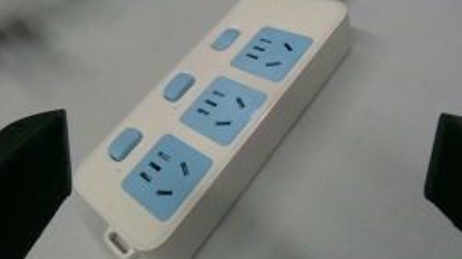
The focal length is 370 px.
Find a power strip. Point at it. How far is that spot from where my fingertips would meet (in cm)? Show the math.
Where the fingertips would meet: at (238, 115), depth ≈ 11.2 cm
Power strip: at (162, 178), depth ≈ 16.9 cm
Forward = object depth − fingertip depth = 16.9 − 11.2 = 5.7 cm
Right of the fingertips ≈ -3.0 cm
Down from the fingertips ≈ 3.2 cm
Total distance = √(forward² + right² + down²) = √(5.7² + (-3.0)² + 3.2²) = 7.2 cm
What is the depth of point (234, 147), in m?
0.167
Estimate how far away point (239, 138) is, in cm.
16.9
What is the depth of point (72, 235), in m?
0.203
